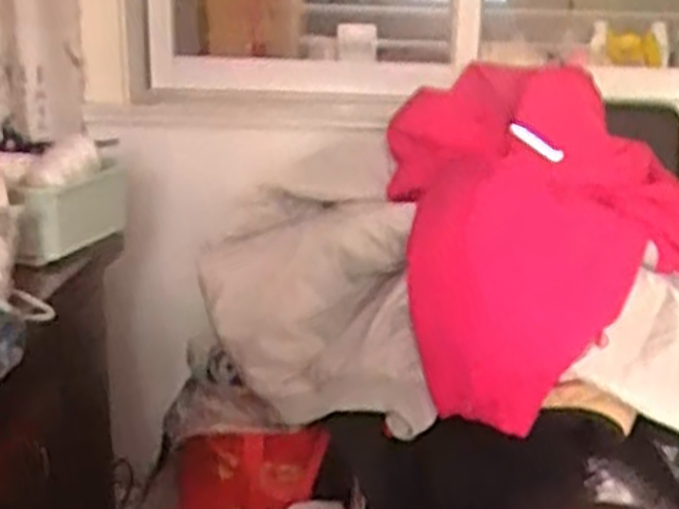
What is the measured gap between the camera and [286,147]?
1.753 m

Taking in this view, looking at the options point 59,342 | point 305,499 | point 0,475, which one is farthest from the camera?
point 305,499

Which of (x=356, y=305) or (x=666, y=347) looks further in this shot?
(x=356, y=305)

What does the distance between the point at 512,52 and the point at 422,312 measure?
0.797m

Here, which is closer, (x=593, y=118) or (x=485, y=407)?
(x=485, y=407)

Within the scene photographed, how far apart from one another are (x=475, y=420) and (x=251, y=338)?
0.344m

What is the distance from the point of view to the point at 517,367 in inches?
46.62

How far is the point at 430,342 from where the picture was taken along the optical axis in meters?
1.199

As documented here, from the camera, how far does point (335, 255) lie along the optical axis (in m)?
1.276

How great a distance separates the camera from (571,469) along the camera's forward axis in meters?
1.186

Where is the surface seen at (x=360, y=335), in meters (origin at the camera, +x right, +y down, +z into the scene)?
(0.028, 0.108, 1.272)

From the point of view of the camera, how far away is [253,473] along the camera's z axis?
1409 mm

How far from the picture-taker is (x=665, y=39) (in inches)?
69.33

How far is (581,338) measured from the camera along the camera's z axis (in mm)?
1174

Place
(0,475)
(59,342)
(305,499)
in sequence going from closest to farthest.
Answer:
(0,475) → (59,342) → (305,499)

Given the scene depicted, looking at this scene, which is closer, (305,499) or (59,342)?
(59,342)

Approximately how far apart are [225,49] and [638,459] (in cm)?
145.9

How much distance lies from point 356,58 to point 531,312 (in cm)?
89.0

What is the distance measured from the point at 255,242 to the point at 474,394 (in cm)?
46.2

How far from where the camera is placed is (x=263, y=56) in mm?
2195

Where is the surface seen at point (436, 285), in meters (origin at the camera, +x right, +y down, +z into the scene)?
(0.120, 0.038, 1.179)

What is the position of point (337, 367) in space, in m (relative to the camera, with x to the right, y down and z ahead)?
(-0.003, 0.151, 1.281)

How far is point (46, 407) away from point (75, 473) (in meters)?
0.102
